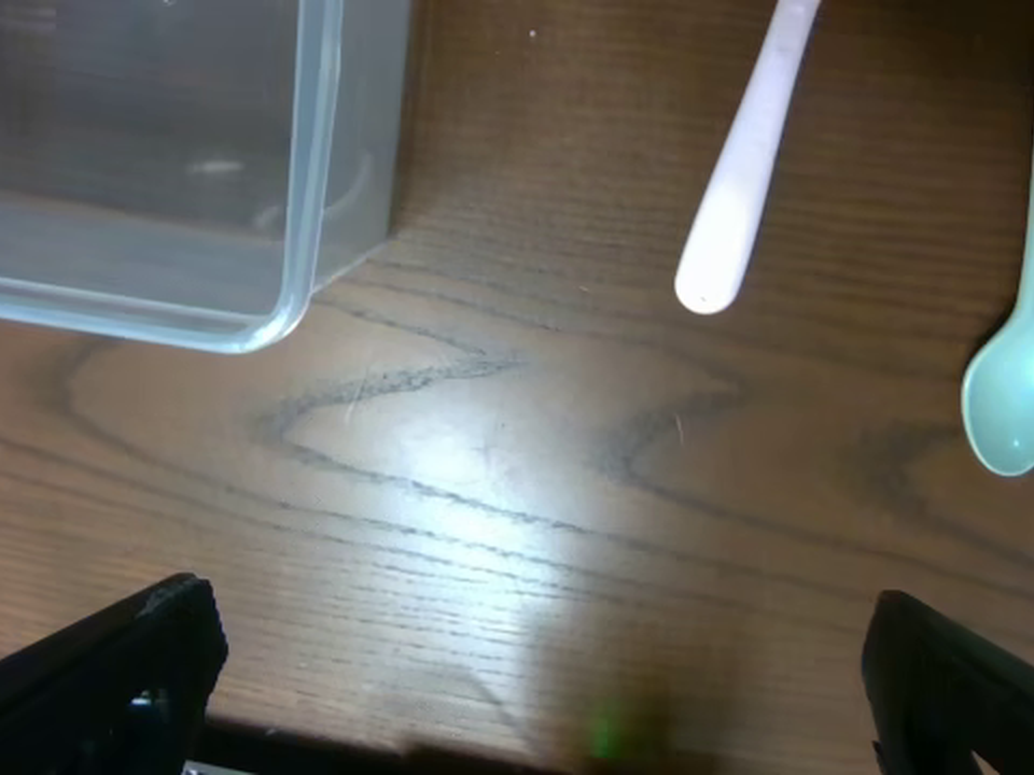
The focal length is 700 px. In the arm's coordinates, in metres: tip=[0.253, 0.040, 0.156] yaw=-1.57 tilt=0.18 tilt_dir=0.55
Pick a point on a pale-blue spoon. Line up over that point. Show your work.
Pale-blue spoon: at (1032, 323)
Going straight down, the gripper lands at: (578, 354)
Gap right in the image ≈ 0.149 m
Gap up in the image ≈ 0.018 m
Image right, in the arm's axes = (cos(yaw), sin(yaw)) = (cos(-1.57), sin(-1.57)) = (0.001, -1.000)
Image up, in the arm's axes = (-sin(yaw), cos(yaw)) = (1.000, 0.001)
Move = gap right · image right + gap up · image up = 0.149 · (0.001, -1.000) + 0.018 · (1.000, 0.001) = (0.018, -0.149) m
Target = tip + move = (0.253, 0.040) + (0.018, -0.149) = (0.271, -0.109) m
Distance to move = √(0.018² + (-0.149)²) = 0.150 m
Already lined up (within 0.02 m)? 0.150 ≥ 0.02, so no
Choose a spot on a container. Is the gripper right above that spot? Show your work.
Container: at (132, 175)
Going straight down, the gripper lands at: (578, 354)
Gap right in the image ≈ -0.165 m
Gap up in the image ≈ 0.063 m
Image right, in the arm's axes = (cos(yaw), sin(yaw)) = (cos(-1.57), sin(-1.57)) = (0.001, -1.000)
Image up, in the arm's axes = (-sin(yaw), cos(yaw)) = (1.000, 0.001)
Move = gap right · image right + gap up · image up = -0.165 · (0.001, -1.000) + 0.063 · (1.000, 0.001) = (0.063, 0.165) m
Target = tip + move = (0.253, 0.040) + (0.063, 0.165) = (0.316, 0.205) m
Distance to move = √(0.063² + 0.165²) = 0.177 m
Lined up (within 0.02 m)? 0.177 ≥ 0.02, so no
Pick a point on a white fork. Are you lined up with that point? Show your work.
White fork: at (744, 175)
Going straight down, the gripper lands at: (578, 354)
Gap right in the image ≈ 0.053 m
Gap up in the image ≈ 0.064 m
Image right, in the arm's axes = (cos(yaw), sin(yaw)) = (cos(-1.57), sin(-1.57)) = (0.001, -1.000)
Image up, in the arm's axes = (-sin(yaw), cos(yaw)) = (1.000, 0.001)
Move = gap right · image right + gap up · image up = 0.053 · (0.001, -1.000) + 0.064 · (1.000, 0.001) = (0.064, -0.053) m
Target = tip + move = (0.253, 0.040) + (0.064, -0.053) = (0.317, -0.013) m
Distance to move = √(0.064² + (-0.053)²) = 0.083 m
Lined up (within 0.02 m)? 0.083 ≥ 0.02, so no
